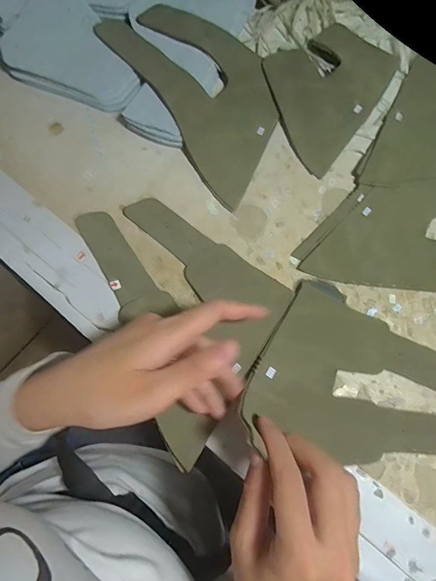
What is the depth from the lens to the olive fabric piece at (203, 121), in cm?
35.1
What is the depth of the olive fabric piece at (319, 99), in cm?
36.3
